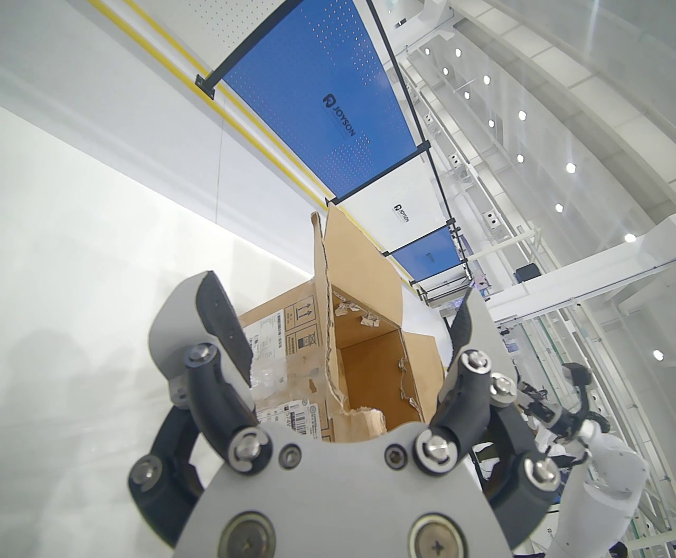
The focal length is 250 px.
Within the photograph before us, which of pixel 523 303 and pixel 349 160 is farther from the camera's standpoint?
pixel 523 303

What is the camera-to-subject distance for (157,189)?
1.033m

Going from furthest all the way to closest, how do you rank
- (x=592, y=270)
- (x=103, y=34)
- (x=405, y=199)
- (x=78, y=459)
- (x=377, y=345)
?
1. (x=592, y=270)
2. (x=405, y=199)
3. (x=103, y=34)
4. (x=377, y=345)
5. (x=78, y=459)

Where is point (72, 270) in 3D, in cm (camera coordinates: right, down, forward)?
(-27.6, -0.9, 24.0)

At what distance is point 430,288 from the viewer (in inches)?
212.36

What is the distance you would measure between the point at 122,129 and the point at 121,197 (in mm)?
1091

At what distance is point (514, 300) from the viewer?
531.0cm

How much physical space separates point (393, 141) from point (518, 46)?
5.996m

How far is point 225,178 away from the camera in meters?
1.442

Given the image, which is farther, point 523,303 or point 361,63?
point 523,303

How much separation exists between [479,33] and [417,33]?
1537mm

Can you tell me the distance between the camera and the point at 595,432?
0.431m

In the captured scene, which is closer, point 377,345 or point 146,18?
point 377,345

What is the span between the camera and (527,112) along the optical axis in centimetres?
544.8

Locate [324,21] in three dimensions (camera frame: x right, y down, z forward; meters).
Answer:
(-0.122, -1.532, 1.407)

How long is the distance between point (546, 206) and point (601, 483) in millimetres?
7199

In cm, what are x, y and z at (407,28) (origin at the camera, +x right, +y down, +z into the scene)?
(153.1, -605.4, 571.7)

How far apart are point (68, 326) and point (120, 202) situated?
0.541 feet

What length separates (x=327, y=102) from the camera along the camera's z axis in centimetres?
181.4

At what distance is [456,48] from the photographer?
6.234 meters

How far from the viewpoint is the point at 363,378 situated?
540 millimetres

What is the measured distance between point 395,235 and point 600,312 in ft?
19.395

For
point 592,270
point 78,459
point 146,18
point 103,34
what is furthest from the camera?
point 592,270
